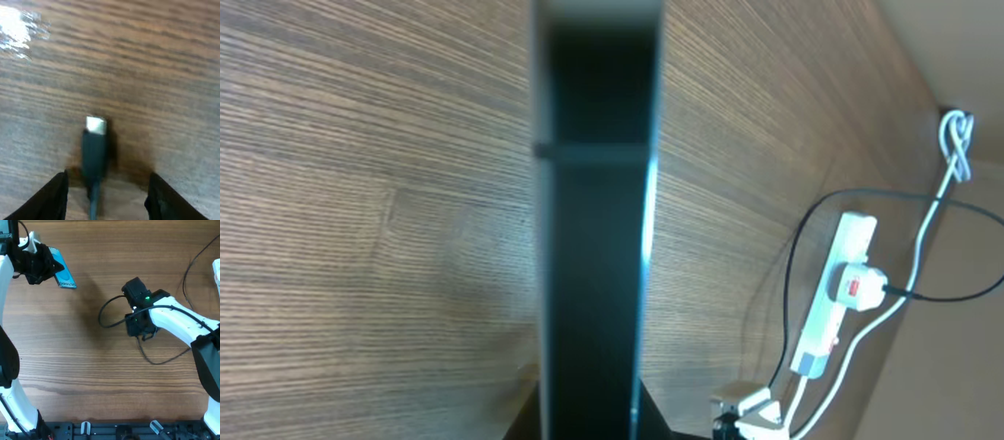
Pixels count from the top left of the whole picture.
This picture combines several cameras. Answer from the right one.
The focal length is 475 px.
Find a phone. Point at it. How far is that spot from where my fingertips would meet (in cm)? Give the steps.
Where the fingertips would meet: at (584, 401), depth ≈ 9.5 cm
Phone: at (595, 190), depth ≈ 4.5 cm
Forward = object depth - fingertip depth = 4.5 - 9.5 = -5.0 cm
Right of the fingertips ≈ 0.2 cm
Down from the fingertips ≈ -3.8 cm
Distance = sqrt(forward^2 + right^2 + down^2) = sqrt((-5.0)^2 + 0.2^2 + (-3.8)^2) = 6.3 cm
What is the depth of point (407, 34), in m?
0.20
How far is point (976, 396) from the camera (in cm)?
75.6
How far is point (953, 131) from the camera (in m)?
0.69
